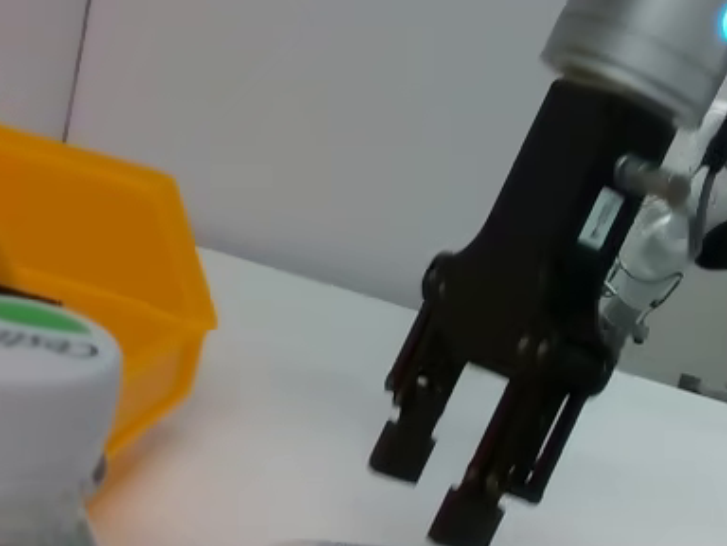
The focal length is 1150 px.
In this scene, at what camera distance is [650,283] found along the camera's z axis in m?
2.05

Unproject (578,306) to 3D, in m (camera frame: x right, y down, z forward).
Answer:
(0.076, 0.012, 0.403)

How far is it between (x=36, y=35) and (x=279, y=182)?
7.78 inches

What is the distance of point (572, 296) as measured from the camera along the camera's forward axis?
403 millimetres

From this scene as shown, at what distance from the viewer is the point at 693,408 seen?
0.77m

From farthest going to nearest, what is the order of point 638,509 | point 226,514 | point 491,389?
point 491,389, point 638,509, point 226,514

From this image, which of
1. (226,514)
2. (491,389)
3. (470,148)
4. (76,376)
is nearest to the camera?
(76,376)

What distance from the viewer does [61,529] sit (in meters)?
0.17

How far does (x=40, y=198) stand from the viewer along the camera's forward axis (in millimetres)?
533

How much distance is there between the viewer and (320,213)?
87.8 cm

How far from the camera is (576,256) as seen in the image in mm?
402

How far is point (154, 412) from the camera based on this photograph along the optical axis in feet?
1.64

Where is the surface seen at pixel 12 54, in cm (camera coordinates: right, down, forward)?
(-23.1, -14.5, 78.3)

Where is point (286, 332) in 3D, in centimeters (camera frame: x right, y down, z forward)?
(-4.8, 3.7, 72.4)

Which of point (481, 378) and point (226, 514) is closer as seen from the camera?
point (226, 514)

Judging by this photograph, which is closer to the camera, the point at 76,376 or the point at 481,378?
the point at 76,376

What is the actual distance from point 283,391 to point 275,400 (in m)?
0.01

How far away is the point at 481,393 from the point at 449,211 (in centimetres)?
20.0

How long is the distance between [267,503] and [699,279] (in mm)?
2202

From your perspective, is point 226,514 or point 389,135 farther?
point 389,135

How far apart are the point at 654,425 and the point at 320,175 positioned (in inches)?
12.31

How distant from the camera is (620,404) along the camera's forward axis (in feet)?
2.43

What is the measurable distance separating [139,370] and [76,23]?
46.4 cm
